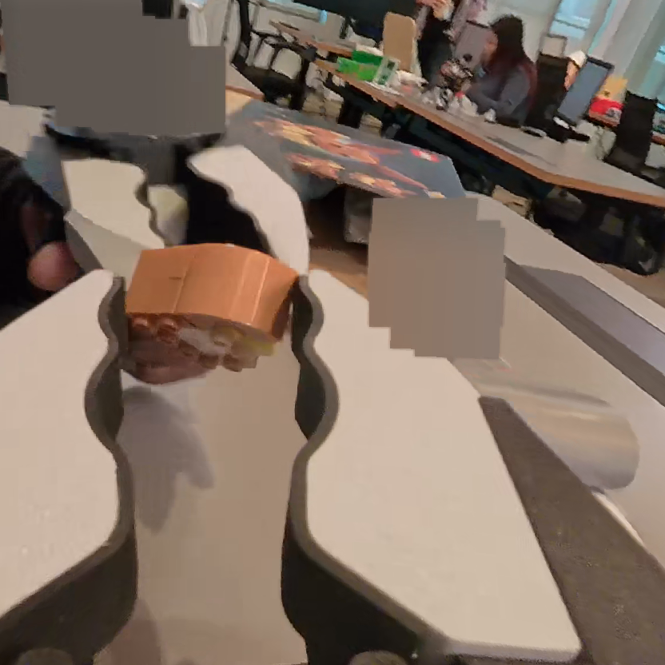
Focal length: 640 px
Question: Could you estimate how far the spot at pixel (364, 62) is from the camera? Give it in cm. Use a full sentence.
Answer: The distance between the camera and the spot at pixel (364, 62) comes out to 399.4 centimetres.

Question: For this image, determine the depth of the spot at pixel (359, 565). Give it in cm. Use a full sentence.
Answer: Along the camera's viewing axis, the spot at pixel (359, 565) is 7.2 centimetres out.

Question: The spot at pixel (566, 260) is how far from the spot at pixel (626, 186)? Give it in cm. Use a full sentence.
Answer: The real-world distance between the spot at pixel (626, 186) and the spot at pixel (566, 260) is approximately 203.8 centimetres.

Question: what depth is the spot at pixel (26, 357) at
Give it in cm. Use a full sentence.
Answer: From where the picture was taken, the spot at pixel (26, 357) is about 9.2 centimetres away.

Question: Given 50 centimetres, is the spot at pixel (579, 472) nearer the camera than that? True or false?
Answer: true

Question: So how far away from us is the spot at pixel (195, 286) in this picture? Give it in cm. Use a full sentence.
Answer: The estimated depth of the spot at pixel (195, 286) from the camera is 12.5 centimetres.

